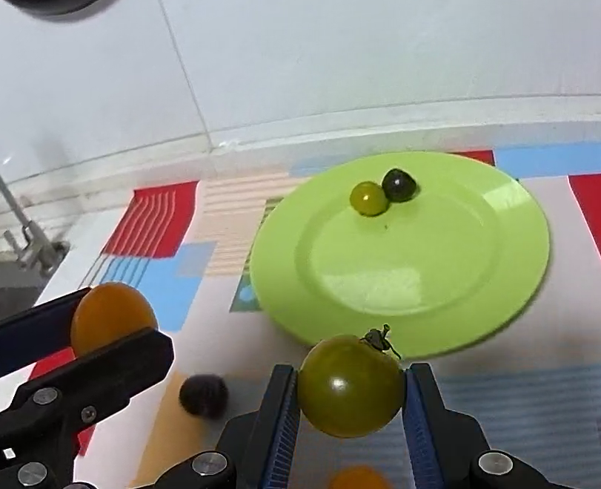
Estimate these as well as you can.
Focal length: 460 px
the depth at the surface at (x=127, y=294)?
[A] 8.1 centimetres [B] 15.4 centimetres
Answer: B
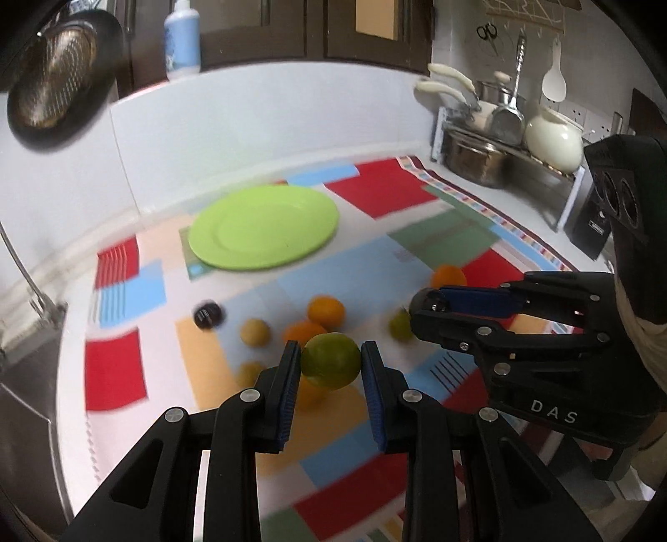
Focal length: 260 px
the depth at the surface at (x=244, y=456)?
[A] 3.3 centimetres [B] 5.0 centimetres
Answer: B
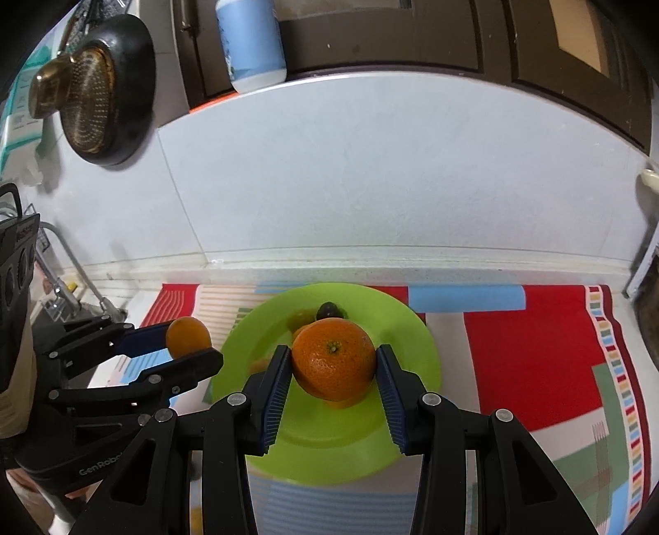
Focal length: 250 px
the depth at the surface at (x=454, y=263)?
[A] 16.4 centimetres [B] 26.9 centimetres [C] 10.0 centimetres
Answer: B
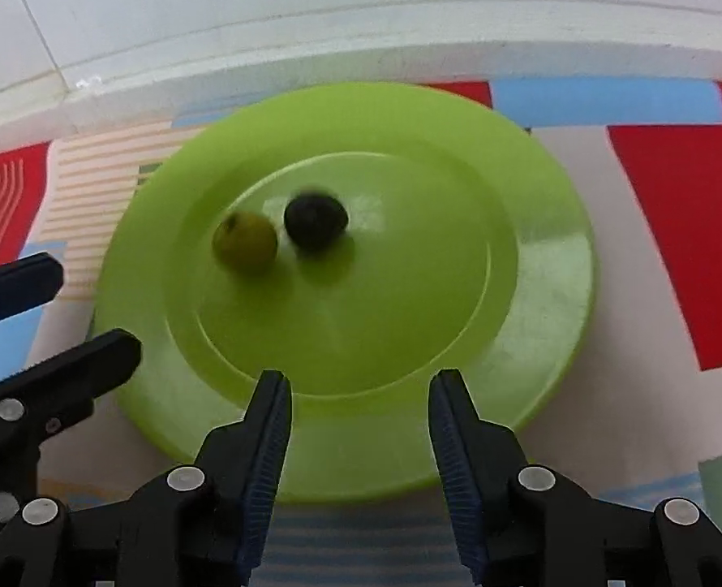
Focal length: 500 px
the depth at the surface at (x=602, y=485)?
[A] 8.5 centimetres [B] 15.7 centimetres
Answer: B
